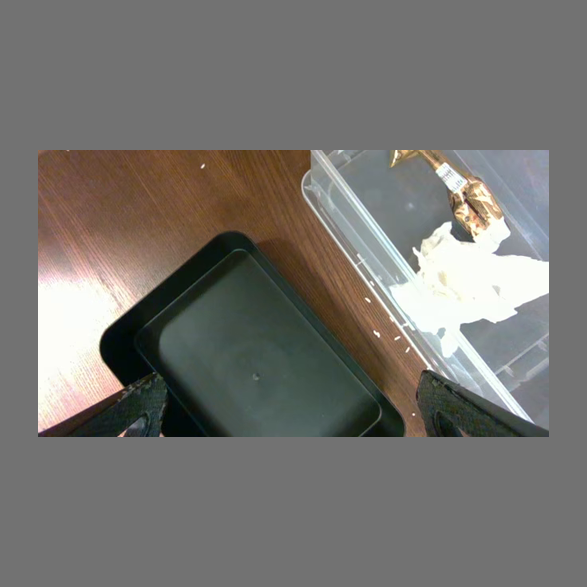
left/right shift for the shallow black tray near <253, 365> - left 1.8 inches
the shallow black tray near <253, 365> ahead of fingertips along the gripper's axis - 6.2 inches
